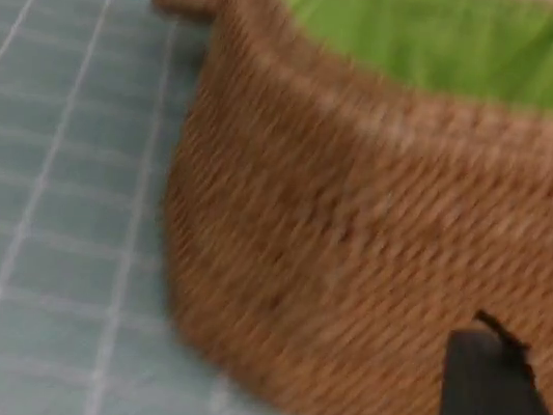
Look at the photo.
[request] Tell me the distance between the spot at pixel (481,26) and the spot at pixel (307,185). (in inches) Round it. Leave out the unit.
[reply] 7
[request] what is distance of the spot at pixel (307,185) to the camera
(in inches) Round it. Leave out the unit.
[reply] 13
[request] Work out how far the spot at pixel (292,61) is from the camera's viewpoint. (in inches) Round it. Leave out the unit.
[reply] 13
[request] Is the spot at pixel (481,26) nearer the camera than the spot at pixel (490,138) is? Answer yes or no.
[reply] No
